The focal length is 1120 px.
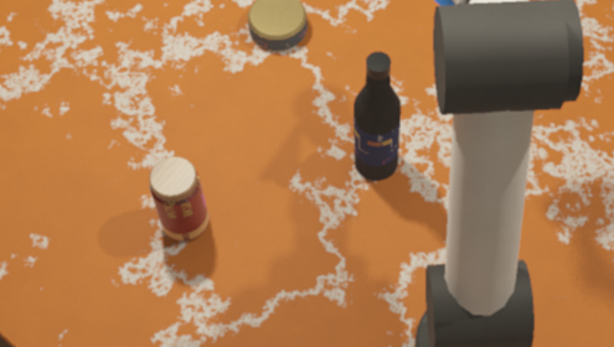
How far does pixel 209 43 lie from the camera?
1630 millimetres

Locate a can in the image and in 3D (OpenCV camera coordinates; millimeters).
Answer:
(277, 21), at (-43, -217, 1602)

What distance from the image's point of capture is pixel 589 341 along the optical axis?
1.374 metres

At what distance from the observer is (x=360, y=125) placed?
1403 mm

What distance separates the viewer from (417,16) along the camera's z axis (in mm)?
1641

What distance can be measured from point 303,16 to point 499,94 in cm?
66.1

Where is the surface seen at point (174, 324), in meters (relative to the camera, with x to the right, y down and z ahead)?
(-0.164, 0.187, 1.412)

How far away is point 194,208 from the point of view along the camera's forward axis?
1407mm

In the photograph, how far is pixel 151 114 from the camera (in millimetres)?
1572

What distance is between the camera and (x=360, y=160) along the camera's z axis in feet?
4.842

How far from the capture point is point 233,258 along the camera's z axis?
145.4 cm

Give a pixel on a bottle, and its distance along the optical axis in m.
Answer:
[377, 122], 1.381 m

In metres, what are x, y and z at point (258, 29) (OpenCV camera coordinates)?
(-0.069, -0.205, 1.597)
